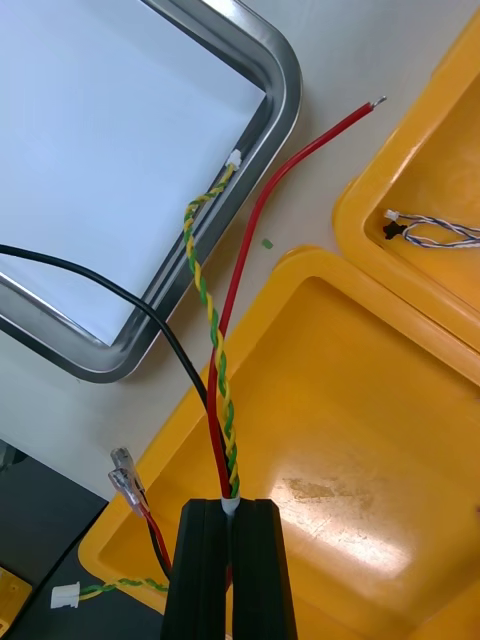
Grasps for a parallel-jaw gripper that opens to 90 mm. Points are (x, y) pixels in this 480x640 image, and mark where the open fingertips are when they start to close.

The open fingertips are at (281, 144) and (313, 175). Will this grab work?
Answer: Yes

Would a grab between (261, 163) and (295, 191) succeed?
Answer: Yes

